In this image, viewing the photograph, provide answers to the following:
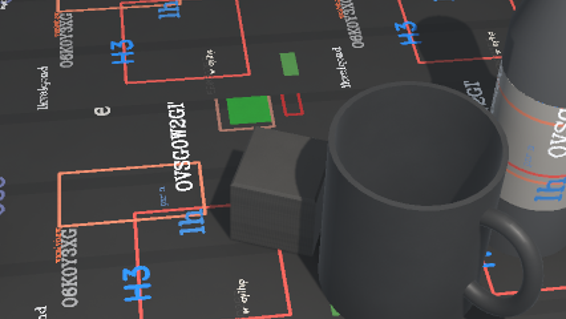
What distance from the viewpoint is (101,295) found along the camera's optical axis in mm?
623

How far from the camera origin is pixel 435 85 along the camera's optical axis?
59.5cm

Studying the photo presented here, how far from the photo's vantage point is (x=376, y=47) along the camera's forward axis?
0.768 meters

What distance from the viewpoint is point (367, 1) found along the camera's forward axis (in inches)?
31.49

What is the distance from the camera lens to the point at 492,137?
58.2 centimetres

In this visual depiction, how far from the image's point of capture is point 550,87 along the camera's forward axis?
21.97 inches

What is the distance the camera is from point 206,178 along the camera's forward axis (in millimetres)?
683

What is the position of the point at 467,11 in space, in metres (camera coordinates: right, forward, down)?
(0.125, 0.796, -0.101)

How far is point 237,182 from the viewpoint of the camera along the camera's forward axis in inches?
24.36
